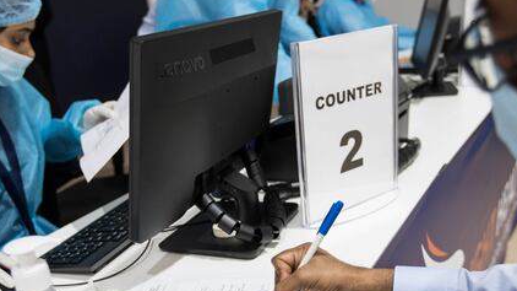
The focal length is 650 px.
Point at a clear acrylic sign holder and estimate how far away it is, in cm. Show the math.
Location: (346, 122)
Edge pixels: (341, 220), (350, 33)
Size in pixels = √((350 - 341)² + (220 - 33)²) = 187 px
Real size ≈ 26.1 cm
Distance from the camera = focal length × real size / size in pixels = 650 × 26.1 / 187 = 90.7 cm
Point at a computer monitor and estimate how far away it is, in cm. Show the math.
Location: (199, 129)
Edge pixels: (179, 249), (218, 21)
Size in pixels = √((218 - 179)² + (249 - 21)²) = 231 px
Real size ≈ 28.6 cm
Distance from the camera = focal length × real size / size in pixels = 650 × 28.6 / 231 = 80.5 cm
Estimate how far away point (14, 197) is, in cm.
111.3
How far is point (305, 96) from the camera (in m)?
0.850
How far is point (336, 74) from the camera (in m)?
0.874
